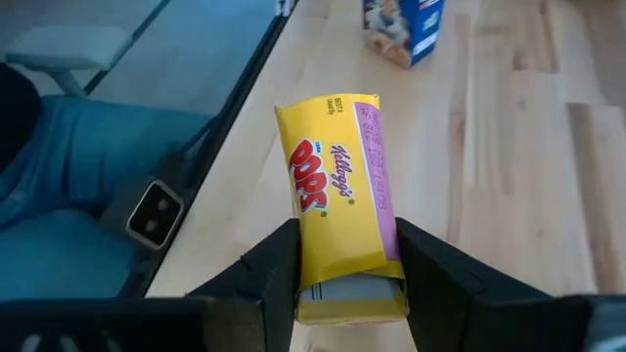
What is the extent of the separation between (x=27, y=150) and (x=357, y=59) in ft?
1.740

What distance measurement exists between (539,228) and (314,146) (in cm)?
22.6

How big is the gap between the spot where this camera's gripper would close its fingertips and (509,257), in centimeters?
18.4

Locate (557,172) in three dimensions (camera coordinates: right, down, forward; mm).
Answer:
(199, -4, 265)

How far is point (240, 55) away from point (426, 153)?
0.259m

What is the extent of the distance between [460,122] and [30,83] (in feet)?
2.184

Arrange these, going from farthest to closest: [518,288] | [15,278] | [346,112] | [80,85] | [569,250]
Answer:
[80,85] > [15,278] > [569,250] > [346,112] > [518,288]

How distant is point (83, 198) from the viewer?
0.547m

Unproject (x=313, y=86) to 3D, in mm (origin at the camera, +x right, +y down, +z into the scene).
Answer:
(-8, -100, 353)

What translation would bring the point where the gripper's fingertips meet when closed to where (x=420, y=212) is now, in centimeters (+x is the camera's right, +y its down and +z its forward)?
(7.1, 1.1, 15.1)

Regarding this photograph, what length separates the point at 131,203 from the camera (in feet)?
0.760

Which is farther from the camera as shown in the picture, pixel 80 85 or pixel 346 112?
pixel 80 85

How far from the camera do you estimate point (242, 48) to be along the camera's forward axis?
1.323 ft

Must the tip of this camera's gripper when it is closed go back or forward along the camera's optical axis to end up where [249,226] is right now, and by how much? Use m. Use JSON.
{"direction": "forward", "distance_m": 0.162}

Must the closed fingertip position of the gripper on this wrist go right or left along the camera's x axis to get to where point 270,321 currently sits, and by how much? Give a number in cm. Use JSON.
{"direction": "left", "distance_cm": 2.1}

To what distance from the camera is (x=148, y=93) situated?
5.427 feet

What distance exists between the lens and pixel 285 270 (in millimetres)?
77

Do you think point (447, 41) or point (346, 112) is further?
point (447, 41)

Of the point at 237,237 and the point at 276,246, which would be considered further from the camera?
the point at 237,237

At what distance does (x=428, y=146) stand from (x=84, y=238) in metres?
0.506

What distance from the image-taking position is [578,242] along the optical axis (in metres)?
0.234

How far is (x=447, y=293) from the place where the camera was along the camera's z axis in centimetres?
6.6

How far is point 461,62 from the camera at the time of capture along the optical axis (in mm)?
348

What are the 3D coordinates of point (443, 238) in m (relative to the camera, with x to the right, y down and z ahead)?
(0.096, 0.048, 0.247)

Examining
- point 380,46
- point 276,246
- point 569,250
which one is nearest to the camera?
point 276,246

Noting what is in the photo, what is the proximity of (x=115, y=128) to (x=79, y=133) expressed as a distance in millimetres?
57

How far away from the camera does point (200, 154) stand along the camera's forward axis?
0.319 meters
